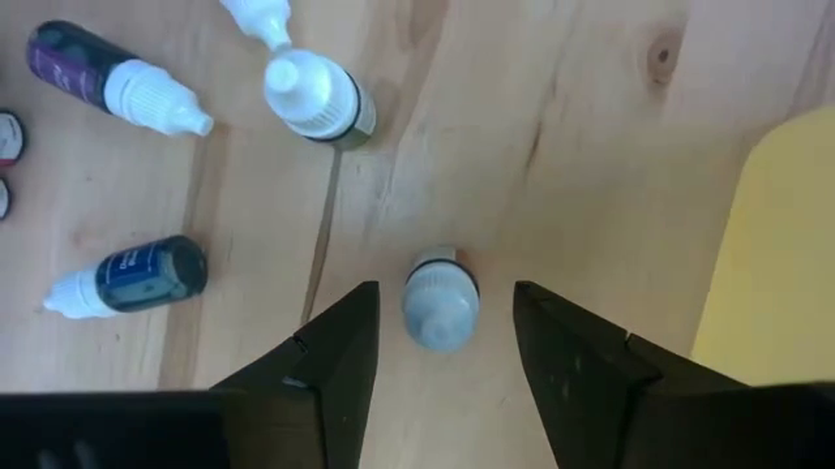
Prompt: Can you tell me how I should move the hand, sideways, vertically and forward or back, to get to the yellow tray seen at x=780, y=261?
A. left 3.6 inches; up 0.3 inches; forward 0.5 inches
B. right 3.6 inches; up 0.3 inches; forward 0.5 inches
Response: B

